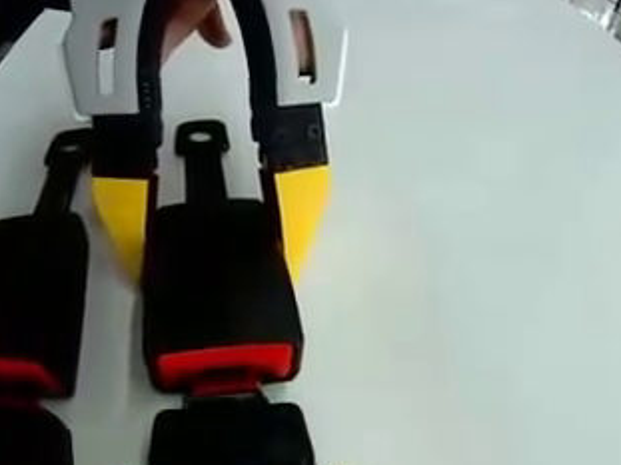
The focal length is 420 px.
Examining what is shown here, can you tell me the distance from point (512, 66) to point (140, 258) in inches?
16.73

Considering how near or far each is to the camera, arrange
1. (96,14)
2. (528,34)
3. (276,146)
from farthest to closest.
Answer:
(528,34)
(276,146)
(96,14)

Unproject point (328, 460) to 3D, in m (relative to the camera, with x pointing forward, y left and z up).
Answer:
(0.128, -0.009, -0.076)

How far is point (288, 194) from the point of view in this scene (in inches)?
5.87

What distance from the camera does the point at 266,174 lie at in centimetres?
14.7

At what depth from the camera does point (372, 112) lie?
10.70 inches

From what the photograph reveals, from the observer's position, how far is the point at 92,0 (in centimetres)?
10.6

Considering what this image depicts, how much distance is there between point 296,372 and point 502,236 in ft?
0.480

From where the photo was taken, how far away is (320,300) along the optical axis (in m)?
0.170

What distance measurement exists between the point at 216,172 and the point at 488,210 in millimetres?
151

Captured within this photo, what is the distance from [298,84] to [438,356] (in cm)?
11.6

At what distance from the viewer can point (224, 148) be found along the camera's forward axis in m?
0.206

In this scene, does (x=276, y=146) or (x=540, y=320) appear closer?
(x=276, y=146)

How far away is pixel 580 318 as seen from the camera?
0.193 metres

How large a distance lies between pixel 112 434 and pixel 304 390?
2.74 inches

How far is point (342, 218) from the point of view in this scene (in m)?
0.203

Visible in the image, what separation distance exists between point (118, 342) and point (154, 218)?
4.9 cm

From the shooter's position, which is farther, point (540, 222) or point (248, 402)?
point (540, 222)

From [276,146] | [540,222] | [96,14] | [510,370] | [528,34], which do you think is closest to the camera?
[96,14]

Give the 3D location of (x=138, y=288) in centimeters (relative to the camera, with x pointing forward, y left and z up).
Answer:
(15.8, 6.8, -2.2)

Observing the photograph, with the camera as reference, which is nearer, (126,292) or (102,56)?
(102,56)

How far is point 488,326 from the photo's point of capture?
6.98 inches

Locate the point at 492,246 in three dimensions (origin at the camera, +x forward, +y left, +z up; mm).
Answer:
(211, -97, -4)
